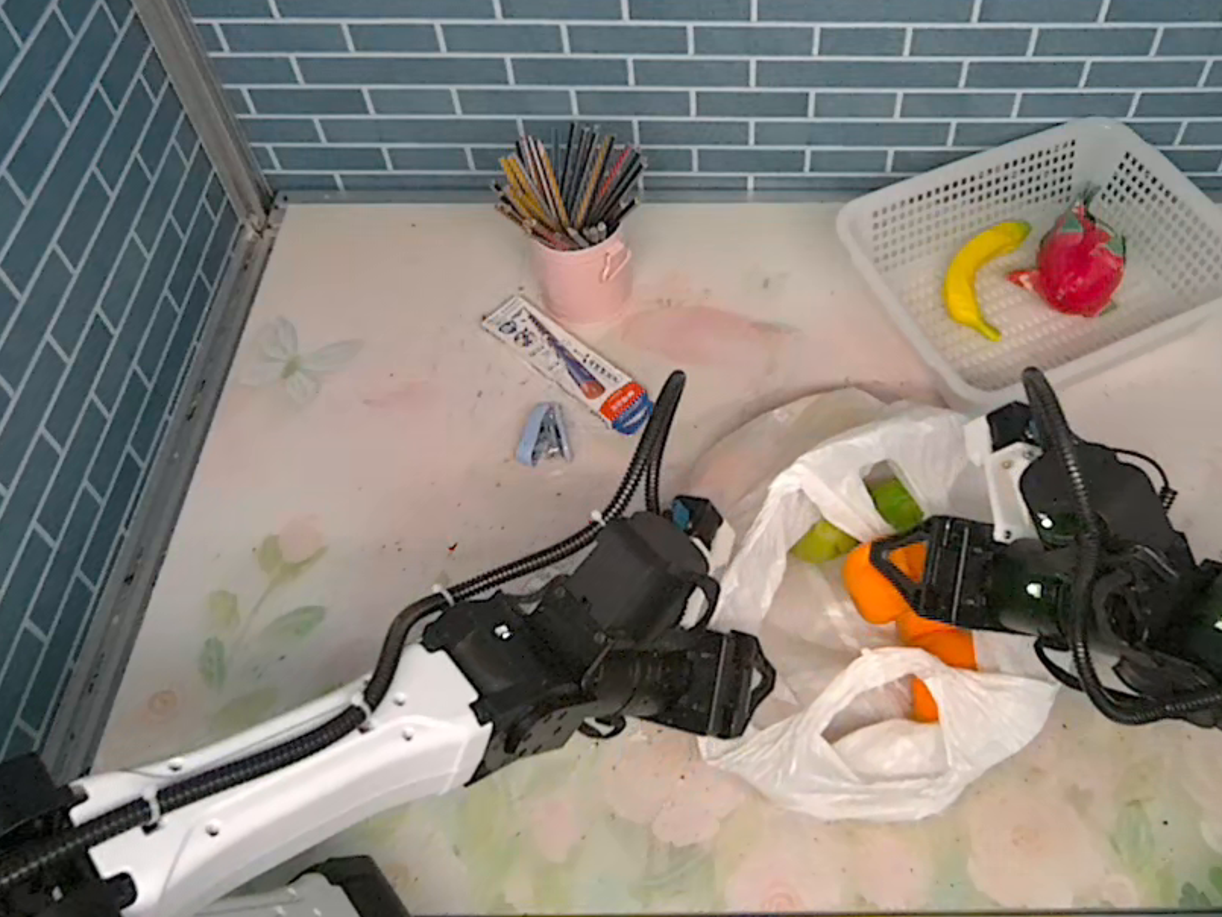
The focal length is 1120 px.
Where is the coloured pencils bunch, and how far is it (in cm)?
(576, 185), 107.4 cm
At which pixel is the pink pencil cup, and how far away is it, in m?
(586, 287), 1.091 m
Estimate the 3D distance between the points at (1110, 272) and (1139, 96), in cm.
22.2
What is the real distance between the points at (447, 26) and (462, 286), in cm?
26.3
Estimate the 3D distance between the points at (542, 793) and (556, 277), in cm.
45.5
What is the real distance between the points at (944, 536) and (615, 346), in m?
0.49
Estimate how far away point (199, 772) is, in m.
0.47
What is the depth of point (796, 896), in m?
0.80
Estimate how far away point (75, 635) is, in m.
0.95
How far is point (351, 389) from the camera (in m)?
1.08
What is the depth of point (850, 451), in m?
0.81
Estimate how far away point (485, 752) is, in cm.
56.3
